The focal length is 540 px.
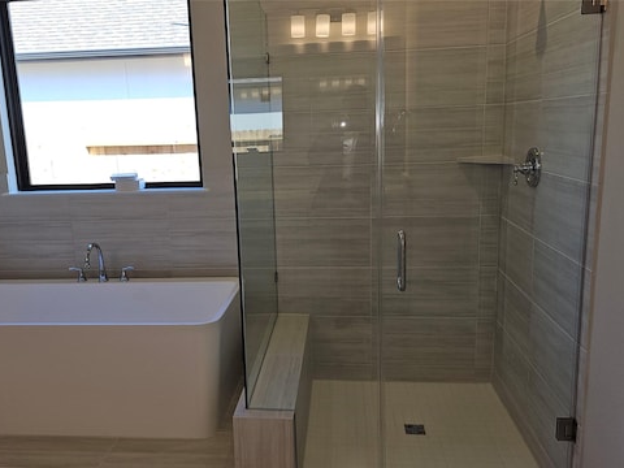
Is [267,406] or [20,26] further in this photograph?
[20,26]

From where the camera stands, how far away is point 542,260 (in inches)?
91.8

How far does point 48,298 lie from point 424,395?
2.22 meters

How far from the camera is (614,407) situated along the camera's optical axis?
184 centimetres

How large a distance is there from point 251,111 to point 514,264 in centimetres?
143

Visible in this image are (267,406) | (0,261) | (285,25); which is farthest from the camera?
(0,261)

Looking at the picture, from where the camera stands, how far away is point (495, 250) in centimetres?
279

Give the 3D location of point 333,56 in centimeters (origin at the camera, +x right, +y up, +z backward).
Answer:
(11, 90, -274)

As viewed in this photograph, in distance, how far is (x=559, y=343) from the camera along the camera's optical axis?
2.19 metres

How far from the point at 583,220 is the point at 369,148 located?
1.14m

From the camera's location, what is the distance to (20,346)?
2425 millimetres

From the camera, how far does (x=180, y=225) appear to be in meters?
3.17

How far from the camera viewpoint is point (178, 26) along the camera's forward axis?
3119mm

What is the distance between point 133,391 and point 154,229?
105 cm

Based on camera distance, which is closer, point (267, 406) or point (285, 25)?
point (267, 406)

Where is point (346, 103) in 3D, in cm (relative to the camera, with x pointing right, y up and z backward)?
(17, 67, -277)

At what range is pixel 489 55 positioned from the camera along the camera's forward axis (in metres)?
2.66

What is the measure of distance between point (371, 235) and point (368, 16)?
1.11m

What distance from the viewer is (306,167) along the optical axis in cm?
288

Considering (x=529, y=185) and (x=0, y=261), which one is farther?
(x=0, y=261)

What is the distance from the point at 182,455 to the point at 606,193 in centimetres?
200

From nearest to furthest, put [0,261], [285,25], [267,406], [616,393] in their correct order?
[616,393] → [267,406] → [285,25] → [0,261]

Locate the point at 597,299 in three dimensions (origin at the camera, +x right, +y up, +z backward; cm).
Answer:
(97, -22, -191)
